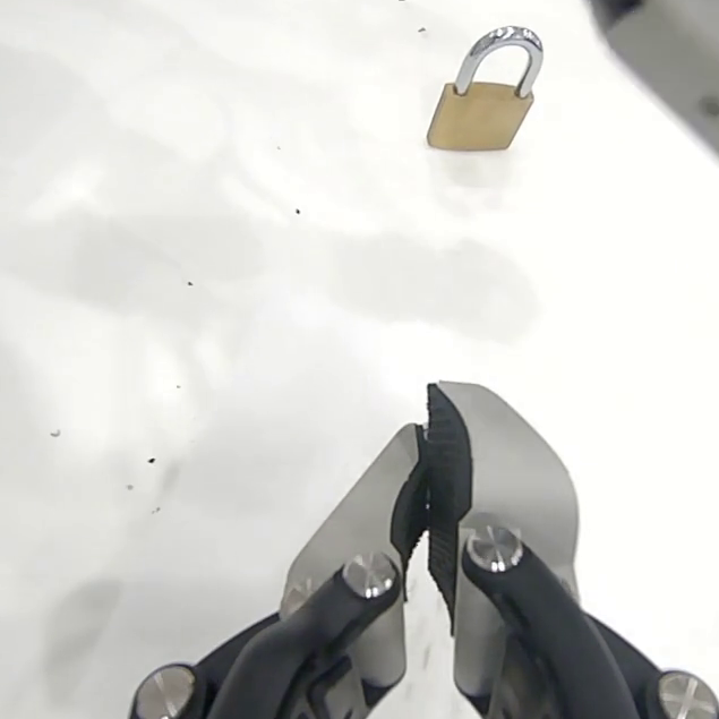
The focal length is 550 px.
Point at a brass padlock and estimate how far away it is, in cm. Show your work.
Position in the image: (476, 117)
Edges: (461, 149), (522, 27)
Size in the image = sqrt((522 - 461)^2 + (149 - 27)^2) = 136 px
Physical size: about 6.0 cm
Depth = focal length * physical size / size in the image = 550 * 6.0 / 136 = 24.3 cm
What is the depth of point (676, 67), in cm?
7.3
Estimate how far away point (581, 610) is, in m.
0.078
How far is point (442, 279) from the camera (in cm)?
24.9
